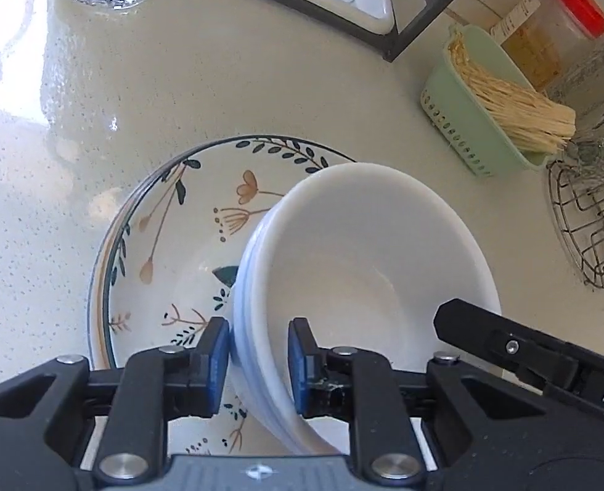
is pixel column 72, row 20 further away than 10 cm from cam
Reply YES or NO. YES
